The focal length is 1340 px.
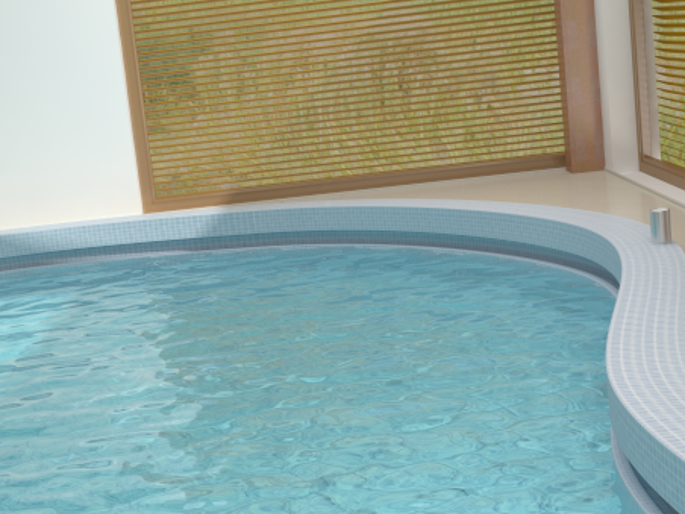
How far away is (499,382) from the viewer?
670 centimetres

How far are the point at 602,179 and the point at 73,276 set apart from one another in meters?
4.61

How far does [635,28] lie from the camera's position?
11.8 meters

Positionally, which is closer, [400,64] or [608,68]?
[608,68]

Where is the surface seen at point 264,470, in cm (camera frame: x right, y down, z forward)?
(-33, 91, 570)

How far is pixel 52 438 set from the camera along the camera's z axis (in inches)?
255

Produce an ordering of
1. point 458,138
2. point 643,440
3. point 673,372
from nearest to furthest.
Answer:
point 643,440 < point 673,372 < point 458,138

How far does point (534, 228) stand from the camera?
31.7ft

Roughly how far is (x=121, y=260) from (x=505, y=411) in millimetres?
6327

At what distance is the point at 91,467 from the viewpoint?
5.97 metres

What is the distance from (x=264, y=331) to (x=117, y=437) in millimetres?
2122

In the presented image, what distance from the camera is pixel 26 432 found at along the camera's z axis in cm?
664

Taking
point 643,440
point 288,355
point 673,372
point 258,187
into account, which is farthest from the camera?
point 258,187

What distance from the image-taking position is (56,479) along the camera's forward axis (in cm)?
584

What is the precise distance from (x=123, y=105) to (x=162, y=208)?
1063 millimetres

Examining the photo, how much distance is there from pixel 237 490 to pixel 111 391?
6.54 feet

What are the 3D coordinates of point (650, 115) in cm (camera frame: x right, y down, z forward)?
(268, -123, 1202)

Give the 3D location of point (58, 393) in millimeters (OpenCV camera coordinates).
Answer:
(-1579, 758, 7365)

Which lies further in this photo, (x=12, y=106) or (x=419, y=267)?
(x=12, y=106)

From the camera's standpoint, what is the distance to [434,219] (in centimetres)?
1067

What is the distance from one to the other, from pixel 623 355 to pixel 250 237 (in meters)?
6.48

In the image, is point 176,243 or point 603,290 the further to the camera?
point 176,243

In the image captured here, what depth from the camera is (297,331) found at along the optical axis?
8311 mm
